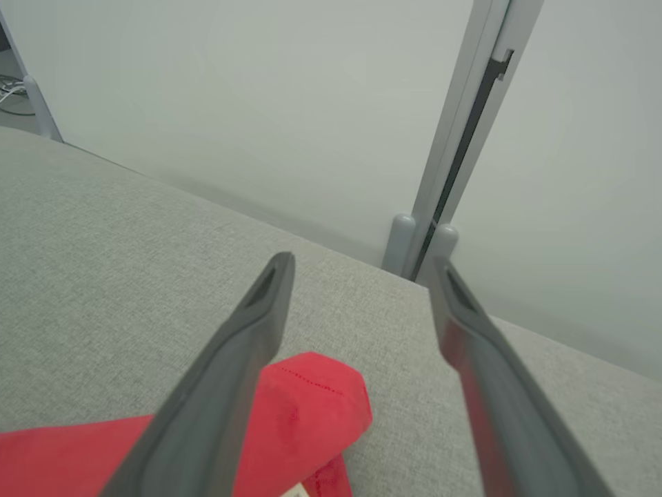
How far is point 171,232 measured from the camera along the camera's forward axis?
1.010 ft

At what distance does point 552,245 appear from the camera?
1.523 ft

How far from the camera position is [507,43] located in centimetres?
35.6

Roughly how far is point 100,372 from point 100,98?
2.532ft

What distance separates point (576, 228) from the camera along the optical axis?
1.420 ft

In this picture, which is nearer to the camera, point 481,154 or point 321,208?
point 481,154

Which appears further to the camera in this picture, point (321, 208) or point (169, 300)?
point (321, 208)

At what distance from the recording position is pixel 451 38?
371 millimetres

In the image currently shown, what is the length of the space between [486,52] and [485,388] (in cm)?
42.2

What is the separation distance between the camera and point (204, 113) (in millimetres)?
631

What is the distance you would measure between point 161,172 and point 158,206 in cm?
53.2

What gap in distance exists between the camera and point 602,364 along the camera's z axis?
254 millimetres

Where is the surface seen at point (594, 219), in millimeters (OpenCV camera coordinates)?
(351, -39, 414)

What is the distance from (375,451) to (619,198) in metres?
0.431

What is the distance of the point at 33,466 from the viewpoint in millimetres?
163

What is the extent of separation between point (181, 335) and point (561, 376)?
26.9 centimetres

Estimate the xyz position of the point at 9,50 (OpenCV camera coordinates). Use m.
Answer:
(-1.455, -0.894, 1.559)

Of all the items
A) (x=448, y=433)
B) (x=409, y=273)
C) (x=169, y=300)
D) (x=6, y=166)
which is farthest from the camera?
(x=409, y=273)

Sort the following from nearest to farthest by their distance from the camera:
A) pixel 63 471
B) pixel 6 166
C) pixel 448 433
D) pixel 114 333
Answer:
pixel 63 471, pixel 448 433, pixel 114 333, pixel 6 166

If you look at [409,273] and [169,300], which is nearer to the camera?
[169,300]

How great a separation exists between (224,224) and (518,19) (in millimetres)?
376

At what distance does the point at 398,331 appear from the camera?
24.6 centimetres

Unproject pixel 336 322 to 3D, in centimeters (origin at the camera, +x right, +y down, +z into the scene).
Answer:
(0.5, 5.3, 24.6)
